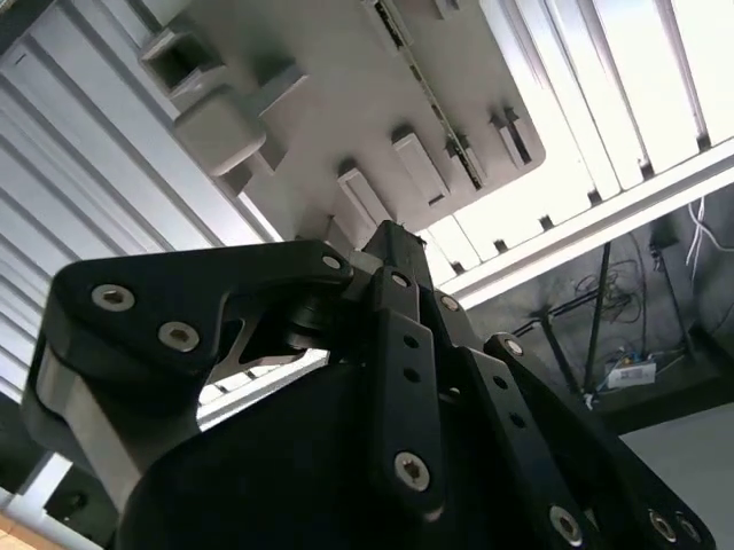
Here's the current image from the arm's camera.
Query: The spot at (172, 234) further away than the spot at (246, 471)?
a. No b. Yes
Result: b.
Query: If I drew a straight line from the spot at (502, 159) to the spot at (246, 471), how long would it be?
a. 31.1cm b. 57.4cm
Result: a.
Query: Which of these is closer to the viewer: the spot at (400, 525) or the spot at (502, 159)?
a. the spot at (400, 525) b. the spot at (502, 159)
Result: a.
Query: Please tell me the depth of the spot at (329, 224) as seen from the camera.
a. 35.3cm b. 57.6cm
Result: a.
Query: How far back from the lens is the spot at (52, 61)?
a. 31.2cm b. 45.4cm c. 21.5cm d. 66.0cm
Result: a.
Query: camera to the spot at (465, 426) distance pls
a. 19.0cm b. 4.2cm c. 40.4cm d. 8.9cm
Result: d.
